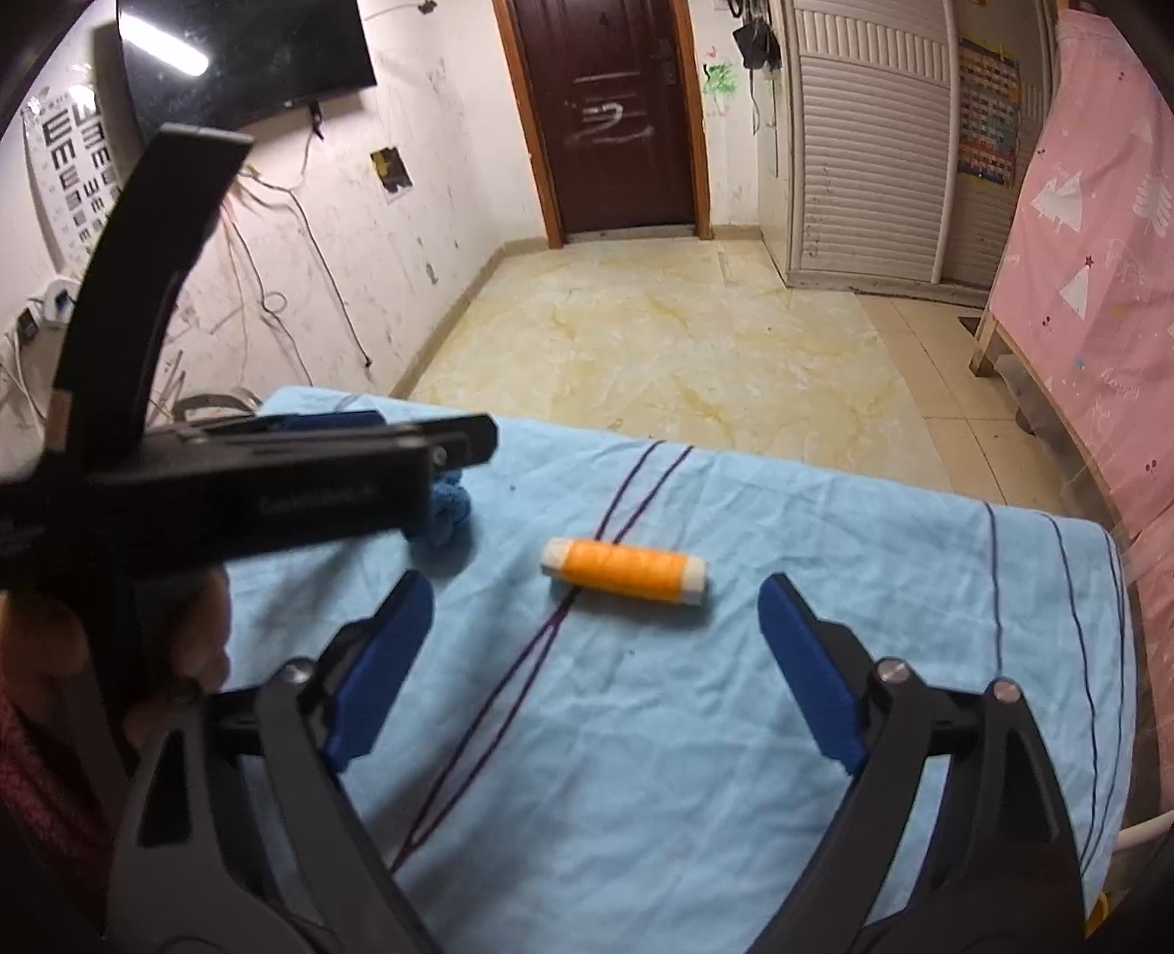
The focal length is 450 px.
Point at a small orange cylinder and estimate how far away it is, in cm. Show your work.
Position in the image: (629, 571)
Edges: (542, 558), (705, 582)
Span in the image = √((705 − 542)² + (582 − 558)²) = 165 px
Physical span ≈ 5.7 cm
Distance = focal length × physical span ÷ span in the image = 450 × 5.7 ÷ 165 = 15.5 cm
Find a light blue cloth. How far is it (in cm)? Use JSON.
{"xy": [658, 796], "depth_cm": 10.9}
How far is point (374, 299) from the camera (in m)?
1.366
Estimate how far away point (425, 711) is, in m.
0.136
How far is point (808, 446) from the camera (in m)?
1.157
